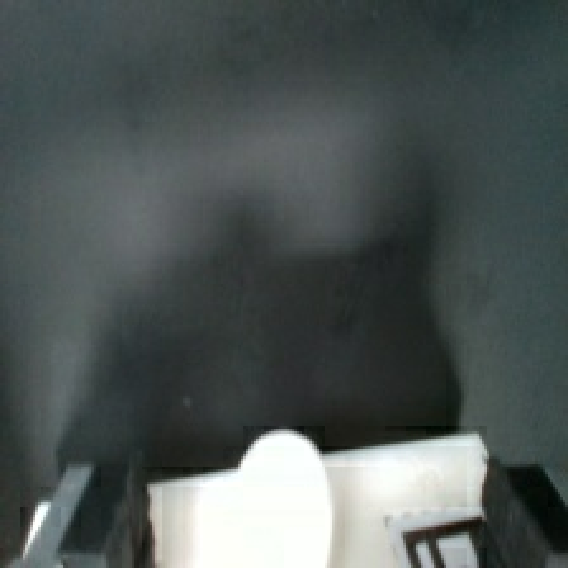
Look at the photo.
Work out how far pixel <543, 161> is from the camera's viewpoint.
About 9.8 cm
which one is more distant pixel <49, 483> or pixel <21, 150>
Pixel <49, 483>
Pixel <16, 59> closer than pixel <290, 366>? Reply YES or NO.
YES
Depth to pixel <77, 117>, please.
About 8.0 cm
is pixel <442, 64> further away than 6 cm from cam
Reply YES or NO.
YES
